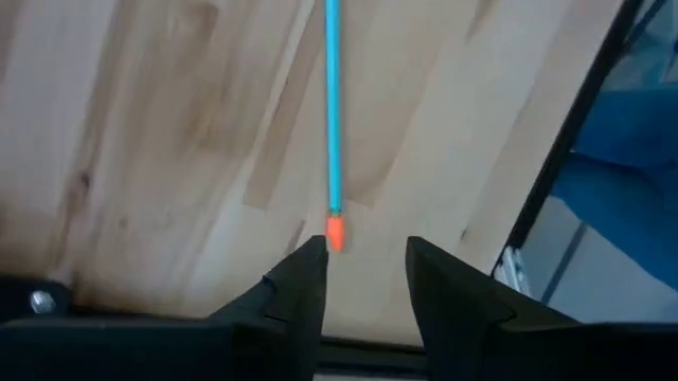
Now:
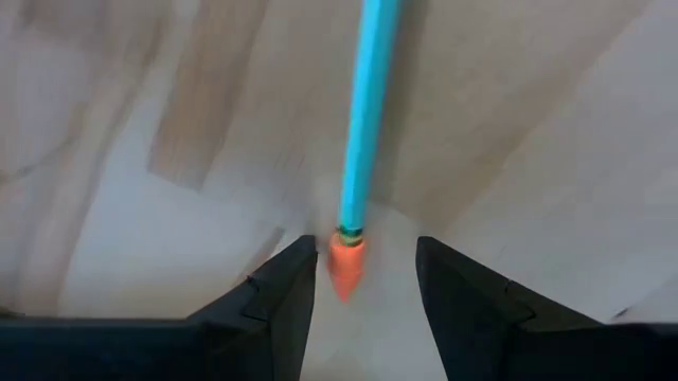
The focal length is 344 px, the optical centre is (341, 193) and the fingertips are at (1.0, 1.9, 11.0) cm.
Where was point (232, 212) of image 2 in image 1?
[280, 217]
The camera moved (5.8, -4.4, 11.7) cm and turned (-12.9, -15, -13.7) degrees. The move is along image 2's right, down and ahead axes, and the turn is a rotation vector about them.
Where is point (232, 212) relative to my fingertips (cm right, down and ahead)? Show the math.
In image 1: (280, 217)
Lens distortion: small
Corrected for the turn = (280, 217) rotated by (12.9, 15, 13.7) degrees = (375, 135)
Parallax in x = 375 − 232 = 143 px
Pixels from centre = 375 − 341 = 34 px
Depth = (focal length × move right − pixels from centre × move ahead) ÷ parallax = (344 × 5.8 − 34 × 11.7) ÷ 143 = (1995.2 − 397.8) ÷ 143 = 1597.4 ÷ 143 = 11.2 cm
Right of the camera = (x − centre x) × depth ÷ focal length = (232 − 341) × 11.2 ÷ 344 = -3.5 cm
Down from the camera = (y − centre y) × depth ÷ focal length = (212 − 193) × 11.2 ÷ 344 = 0.6 cm
Offset = (right, down, depth) − fingertips = (-3.5, 0.6, 11.2) − (1.0, 1.9, 11.0) = (-4.5, -1.3, 0.2) cm
Would the fingertips close on that exact spot? maybe
